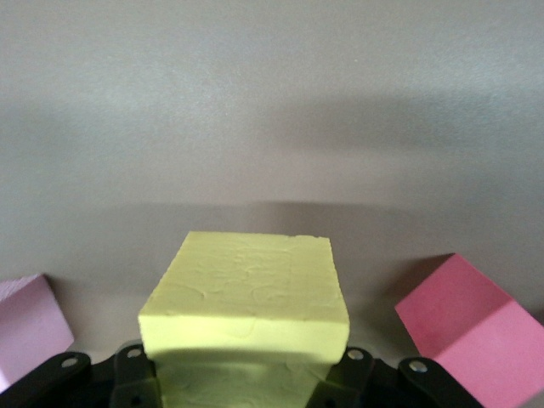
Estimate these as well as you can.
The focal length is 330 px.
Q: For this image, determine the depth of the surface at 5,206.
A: 23.6 cm
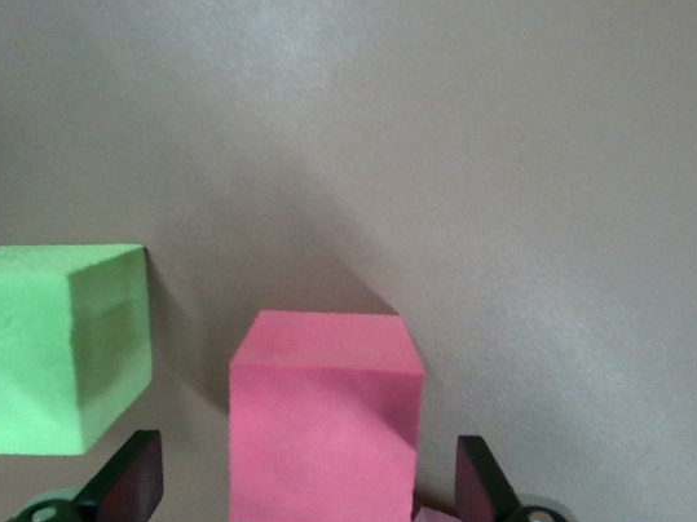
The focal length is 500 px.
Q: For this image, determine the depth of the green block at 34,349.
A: 15.0 cm
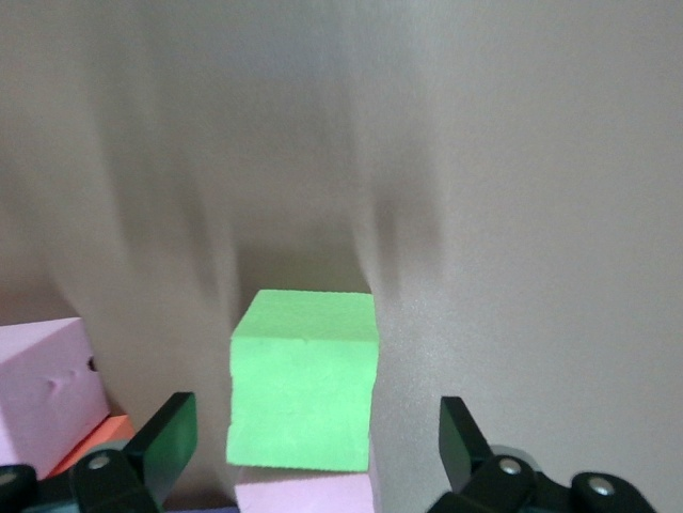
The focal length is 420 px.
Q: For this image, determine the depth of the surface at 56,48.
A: 19.3 cm
